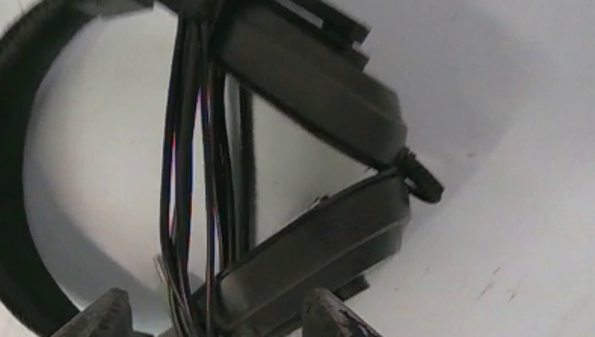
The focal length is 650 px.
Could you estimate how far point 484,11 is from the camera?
27.8cm

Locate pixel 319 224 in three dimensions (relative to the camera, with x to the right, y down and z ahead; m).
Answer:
(0.006, 0.018, 0.204)

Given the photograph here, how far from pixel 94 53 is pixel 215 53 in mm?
100

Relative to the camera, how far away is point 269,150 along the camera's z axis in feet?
0.924

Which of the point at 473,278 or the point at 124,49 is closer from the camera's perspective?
the point at 473,278

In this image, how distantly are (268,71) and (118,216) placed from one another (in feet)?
0.367

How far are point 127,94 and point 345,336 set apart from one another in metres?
0.209

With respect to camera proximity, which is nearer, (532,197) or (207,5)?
(207,5)

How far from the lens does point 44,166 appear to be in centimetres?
29.0

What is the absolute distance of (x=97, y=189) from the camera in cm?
28.7

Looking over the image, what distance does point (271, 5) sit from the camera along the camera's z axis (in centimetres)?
22.9

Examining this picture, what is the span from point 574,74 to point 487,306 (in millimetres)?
97

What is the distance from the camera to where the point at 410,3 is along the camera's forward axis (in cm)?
28.1

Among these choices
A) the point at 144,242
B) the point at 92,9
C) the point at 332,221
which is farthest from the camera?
the point at 144,242

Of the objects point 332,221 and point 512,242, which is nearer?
point 332,221

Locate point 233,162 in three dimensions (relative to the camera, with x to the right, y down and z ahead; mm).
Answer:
(-29, -2, 283)

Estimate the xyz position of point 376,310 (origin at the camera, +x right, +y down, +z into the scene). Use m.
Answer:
(0.032, 0.059, 0.272)

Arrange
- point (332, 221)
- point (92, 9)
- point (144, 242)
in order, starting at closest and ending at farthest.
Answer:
1. point (332, 221)
2. point (92, 9)
3. point (144, 242)

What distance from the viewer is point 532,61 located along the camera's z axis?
10.81 inches

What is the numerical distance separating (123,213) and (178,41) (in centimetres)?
9.7

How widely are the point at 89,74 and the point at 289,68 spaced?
0.118 meters

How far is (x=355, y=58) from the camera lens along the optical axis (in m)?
0.230

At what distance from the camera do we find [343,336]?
0.354 feet
